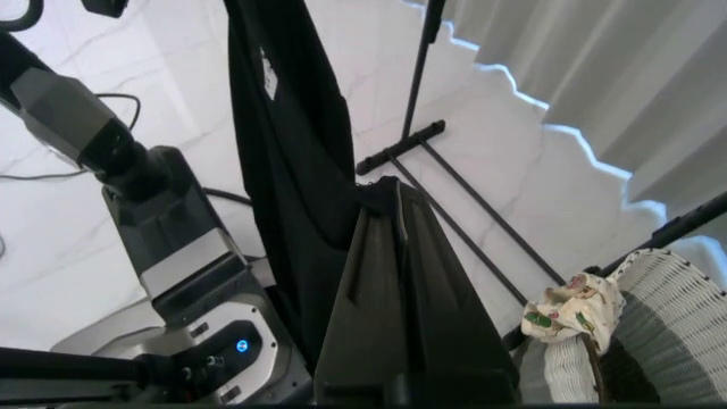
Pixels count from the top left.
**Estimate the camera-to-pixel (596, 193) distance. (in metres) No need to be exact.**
around 1.3 m

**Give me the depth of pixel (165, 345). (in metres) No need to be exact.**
around 0.5 m

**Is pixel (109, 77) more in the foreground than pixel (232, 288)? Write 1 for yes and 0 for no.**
0

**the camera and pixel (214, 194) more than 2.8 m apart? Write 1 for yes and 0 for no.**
0

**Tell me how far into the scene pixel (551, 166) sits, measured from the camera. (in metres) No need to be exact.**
around 1.3 m

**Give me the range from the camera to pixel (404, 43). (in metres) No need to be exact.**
around 1.7 m

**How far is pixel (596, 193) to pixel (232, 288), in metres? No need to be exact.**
around 1.3 m

